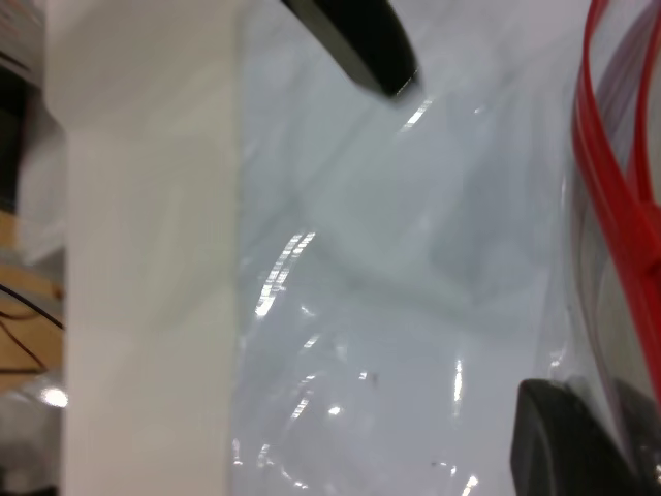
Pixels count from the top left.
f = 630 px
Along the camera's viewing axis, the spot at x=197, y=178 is 33 centimetres out.
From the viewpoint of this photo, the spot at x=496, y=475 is 21 centimetres away.
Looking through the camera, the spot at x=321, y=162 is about 28 centimetres away.
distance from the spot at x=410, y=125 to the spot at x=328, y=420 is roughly 12 centimetres
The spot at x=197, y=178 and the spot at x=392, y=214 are 12 centimetres apart.
